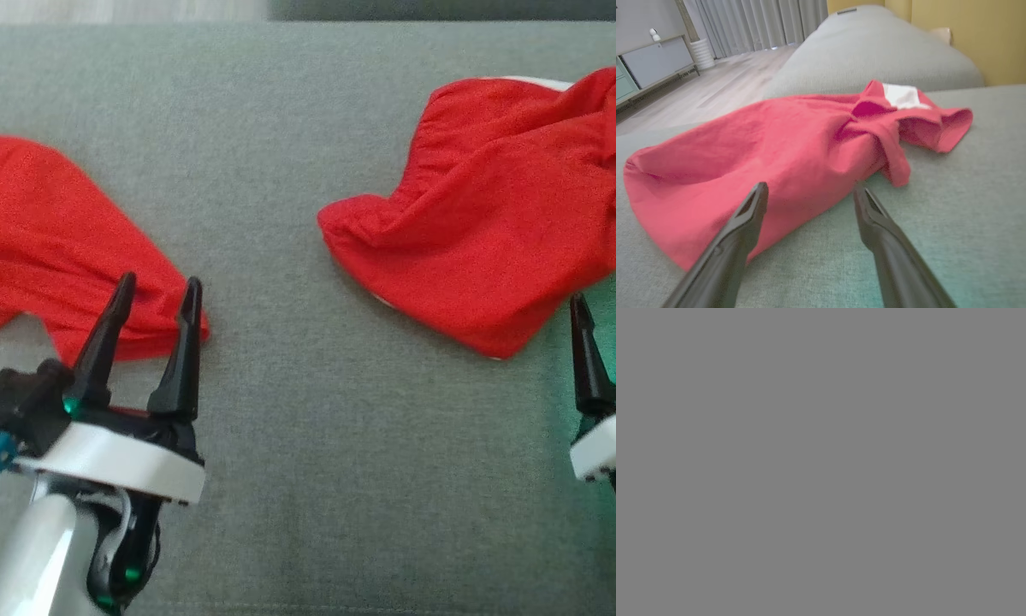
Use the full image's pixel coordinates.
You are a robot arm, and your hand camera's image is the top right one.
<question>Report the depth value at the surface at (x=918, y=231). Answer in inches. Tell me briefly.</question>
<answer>The range from the camera to the surface at (x=918, y=231) is 5.3 inches.</answer>
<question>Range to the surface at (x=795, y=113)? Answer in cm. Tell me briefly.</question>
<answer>The surface at (x=795, y=113) appears at a camera distance of 17.9 centimeters.</answer>
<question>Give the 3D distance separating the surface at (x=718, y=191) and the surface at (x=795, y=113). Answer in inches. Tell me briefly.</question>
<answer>Taking depth into account, the surface at (x=718, y=191) and the surface at (x=795, y=113) are 3.4 inches apart.</answer>
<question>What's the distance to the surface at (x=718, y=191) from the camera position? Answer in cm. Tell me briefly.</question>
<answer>The surface at (x=718, y=191) lies at roughly 15.2 centimeters from the camera.</answer>
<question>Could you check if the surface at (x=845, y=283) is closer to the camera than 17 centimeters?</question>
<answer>Yes</answer>
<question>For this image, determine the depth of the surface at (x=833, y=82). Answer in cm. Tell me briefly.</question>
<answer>Looking through the camera, the surface at (x=833, y=82) is about 53.5 centimeters away.</answer>
